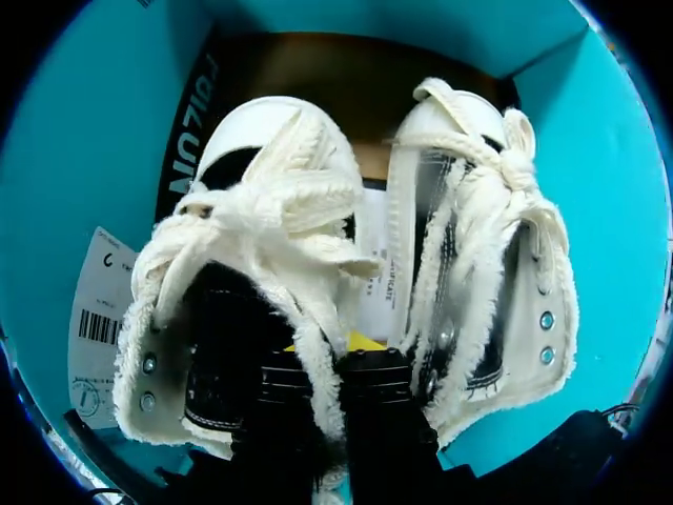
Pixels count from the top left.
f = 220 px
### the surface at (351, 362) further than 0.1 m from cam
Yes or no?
no

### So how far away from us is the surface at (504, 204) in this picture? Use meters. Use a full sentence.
As far as I can tell, the surface at (504, 204) is 0.064 m from the camera.

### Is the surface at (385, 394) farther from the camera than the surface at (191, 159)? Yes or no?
no

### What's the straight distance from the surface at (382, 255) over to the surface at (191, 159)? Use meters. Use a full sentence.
The actual distance between the surface at (382, 255) and the surface at (191, 159) is close to 0.147 m.

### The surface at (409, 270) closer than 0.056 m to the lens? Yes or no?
no

